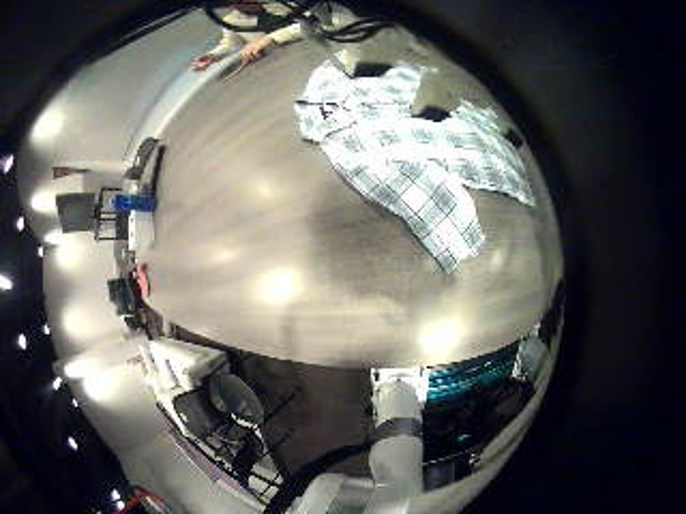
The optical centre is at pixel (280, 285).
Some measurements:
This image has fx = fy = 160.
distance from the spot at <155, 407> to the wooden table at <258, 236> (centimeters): 435
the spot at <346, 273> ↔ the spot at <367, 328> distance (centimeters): 10
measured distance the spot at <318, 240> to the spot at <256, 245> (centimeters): 13
